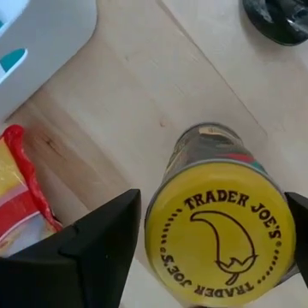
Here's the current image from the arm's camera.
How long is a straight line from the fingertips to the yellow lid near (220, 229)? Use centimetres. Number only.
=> 2.7
